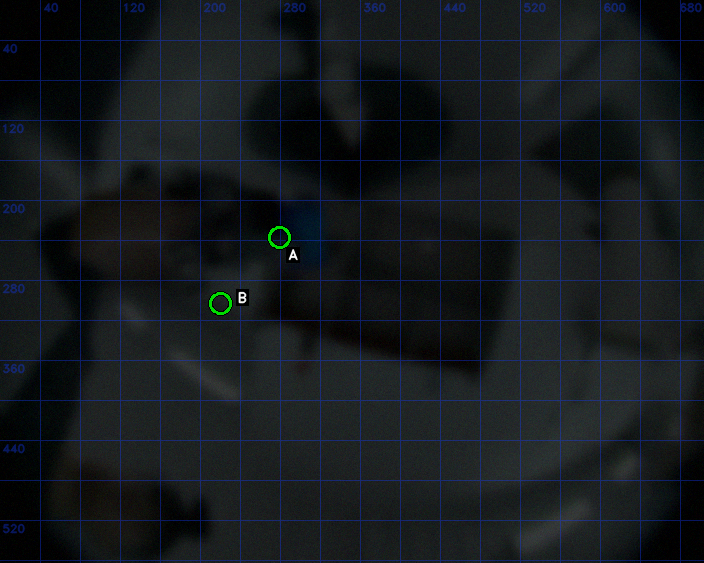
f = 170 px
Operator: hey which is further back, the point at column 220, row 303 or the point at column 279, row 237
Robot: The point at column 220, row 303.
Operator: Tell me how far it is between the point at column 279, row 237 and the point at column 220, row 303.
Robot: ~472.7 cm.
